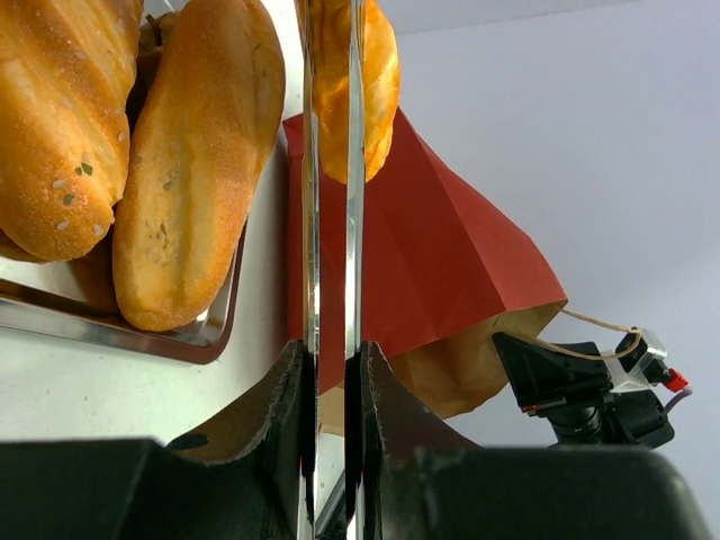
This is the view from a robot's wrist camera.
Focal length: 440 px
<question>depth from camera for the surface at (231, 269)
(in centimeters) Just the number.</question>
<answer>33.2</answer>
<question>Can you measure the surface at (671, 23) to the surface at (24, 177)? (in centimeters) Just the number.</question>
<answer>90.3</answer>
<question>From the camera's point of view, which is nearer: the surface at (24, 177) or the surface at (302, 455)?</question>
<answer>surface at (302, 455)</answer>
